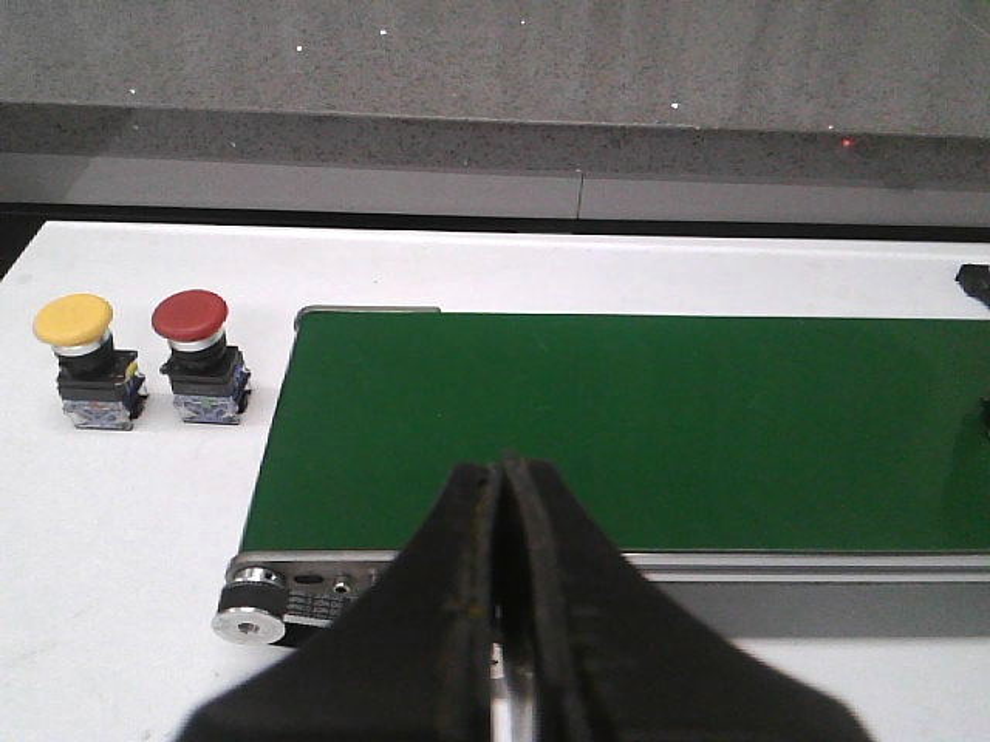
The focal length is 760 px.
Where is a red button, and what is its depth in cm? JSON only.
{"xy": [191, 316], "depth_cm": 40.3}
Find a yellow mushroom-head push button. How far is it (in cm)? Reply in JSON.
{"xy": [101, 382], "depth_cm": 41.4}
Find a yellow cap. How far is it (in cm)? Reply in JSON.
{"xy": [70, 320], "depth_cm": 39.7}
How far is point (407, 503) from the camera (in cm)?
32.8
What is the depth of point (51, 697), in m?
0.326
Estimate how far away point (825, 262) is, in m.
0.590
